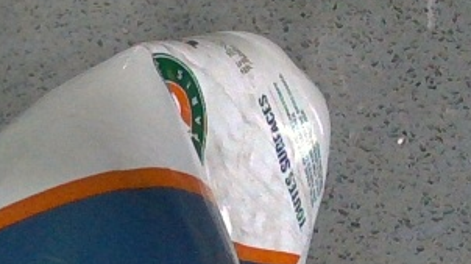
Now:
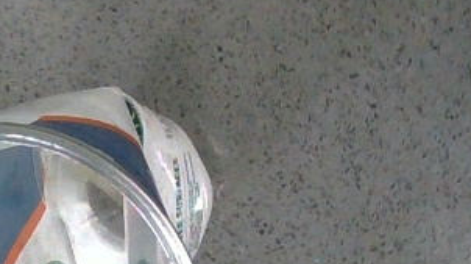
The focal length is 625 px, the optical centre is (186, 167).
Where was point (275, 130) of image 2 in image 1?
[396, 22]
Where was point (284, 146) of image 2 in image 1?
[411, 37]
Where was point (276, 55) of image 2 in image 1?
out of view
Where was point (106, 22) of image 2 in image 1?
out of view
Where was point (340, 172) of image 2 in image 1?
out of view
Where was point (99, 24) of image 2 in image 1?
out of view
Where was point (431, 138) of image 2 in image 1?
out of view
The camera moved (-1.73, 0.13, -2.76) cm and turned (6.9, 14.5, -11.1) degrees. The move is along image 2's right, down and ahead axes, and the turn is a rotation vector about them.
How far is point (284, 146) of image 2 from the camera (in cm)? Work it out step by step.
Same point in image 1: (411, 37)
Lens distortion: small
Without the rotation = (411, 37) rotated by (-6.9, -14.5, 11.1) degrees = (255, 147)
Shift in x = 255 - 284 = -29 px
Pixels from centre = 255 - 186 = 69 px
Depth = (focal length * move right - pixels from centre * move ahead) / shift = (625 * (-1.73) - 69 * (-2.76)) / (-29) = (-1081.25 - (-190.44)) / (-29) = -890.81 / (-29) = 30.7 cm
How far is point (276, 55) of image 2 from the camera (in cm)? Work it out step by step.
Same point in image 1: out of view, so can't triangulate
Depth: about 30.5 cm
